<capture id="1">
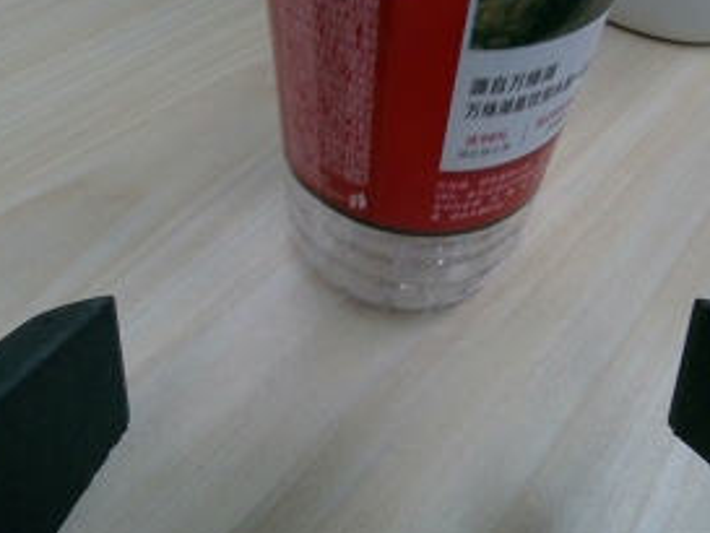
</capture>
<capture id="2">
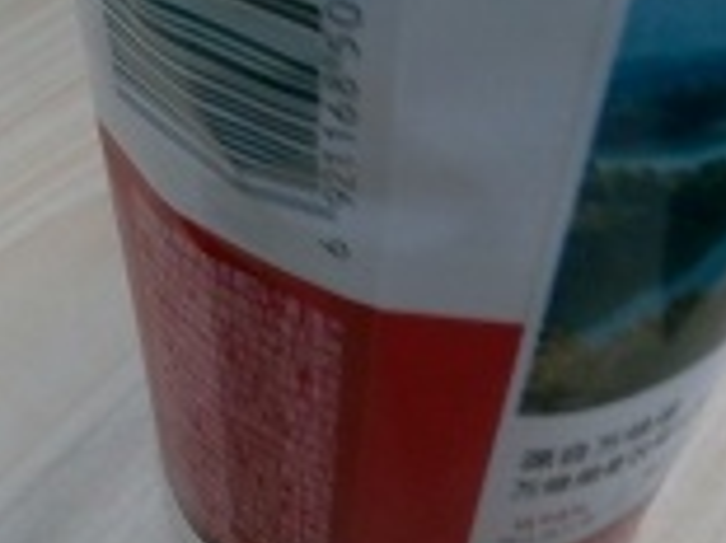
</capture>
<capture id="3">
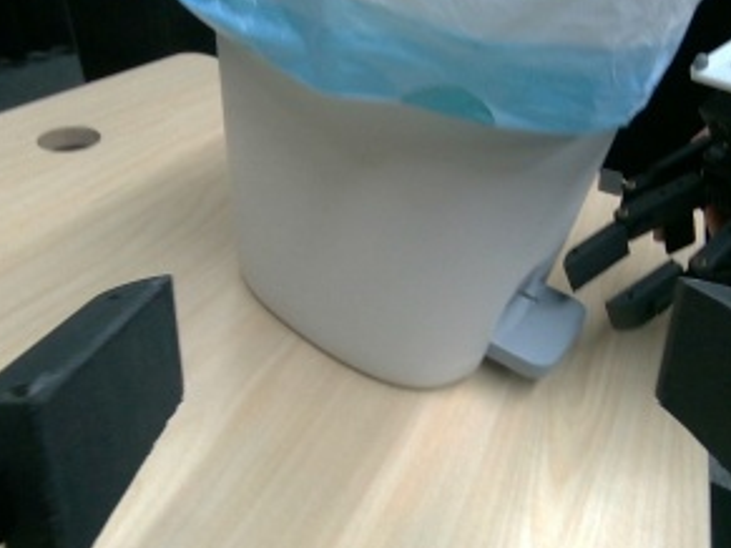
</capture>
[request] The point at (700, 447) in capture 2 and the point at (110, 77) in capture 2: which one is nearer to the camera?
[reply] Between the point at (700, 447) in capture 2 and the point at (110, 77) in capture 2, the one that comes first in depth is the point at (110, 77) in capture 2.
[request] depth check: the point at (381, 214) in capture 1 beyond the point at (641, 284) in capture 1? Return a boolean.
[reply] false
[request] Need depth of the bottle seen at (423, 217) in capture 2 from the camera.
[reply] Seen from the camera, the bottle seen at (423, 217) in capture 2 lies at a depth of 6.5 cm.
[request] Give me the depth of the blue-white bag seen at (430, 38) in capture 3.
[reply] Looking through the camera, the blue-white bag seen at (430, 38) in capture 3 is about 15.5 cm away.
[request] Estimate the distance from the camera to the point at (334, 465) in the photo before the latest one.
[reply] Judging by eye, the point at (334, 465) in the photo before the latest one is 8.7 cm from the camera.
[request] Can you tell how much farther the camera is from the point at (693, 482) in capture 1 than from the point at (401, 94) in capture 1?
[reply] How much farther the point at (693, 482) in capture 1 is than the point at (401, 94) in capture 1 from the camera: 3.5 cm.
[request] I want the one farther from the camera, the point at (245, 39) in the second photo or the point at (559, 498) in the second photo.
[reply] Measured from the camera, the farther of the point at (245, 39) in the second photo and the point at (559, 498) in the second photo is the point at (559, 498) in the second photo.
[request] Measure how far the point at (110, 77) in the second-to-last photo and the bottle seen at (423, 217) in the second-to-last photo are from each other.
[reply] The point at (110, 77) in the second-to-last photo and the bottle seen at (423, 217) in the second-to-last photo are 2.7 cm apart.
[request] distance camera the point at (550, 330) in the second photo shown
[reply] The distance between the lens and the point at (550, 330) in the second photo shown is 7.2 cm.
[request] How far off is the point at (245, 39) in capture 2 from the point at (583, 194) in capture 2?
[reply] The real-world distance between the point at (583, 194) in capture 2 and the point at (245, 39) in capture 2 is approximately 2.2 cm.
